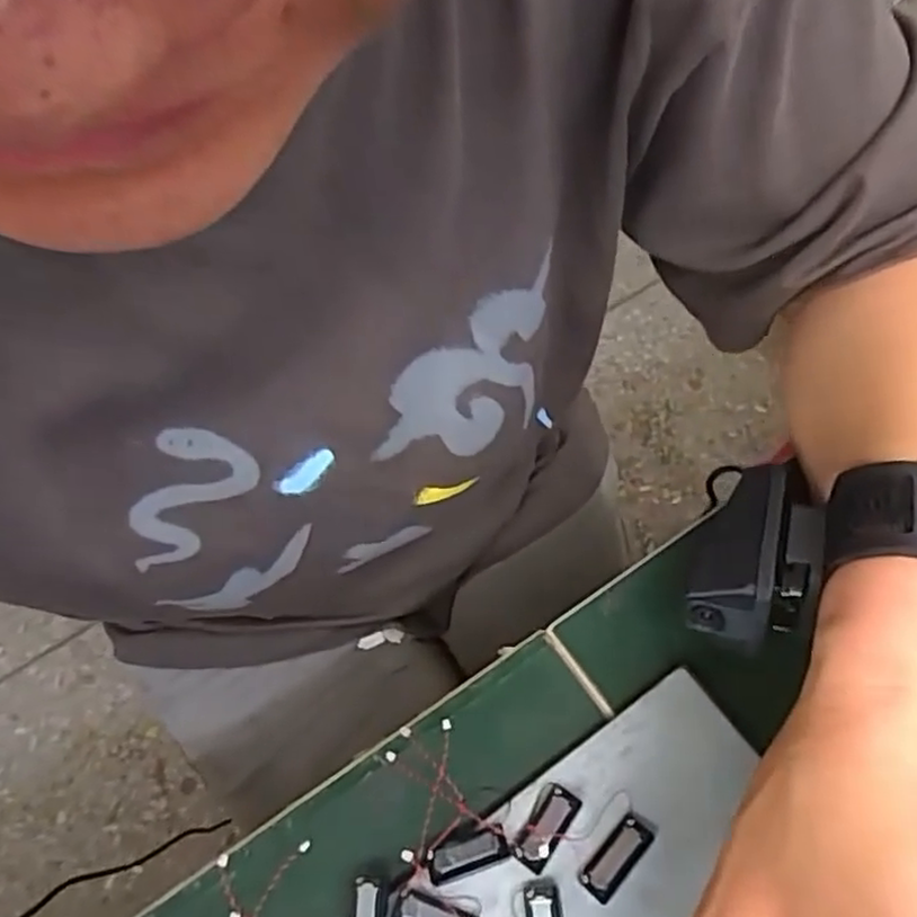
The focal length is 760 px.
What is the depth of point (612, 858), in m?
0.250
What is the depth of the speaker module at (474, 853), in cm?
25.4
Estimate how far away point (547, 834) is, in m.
0.254
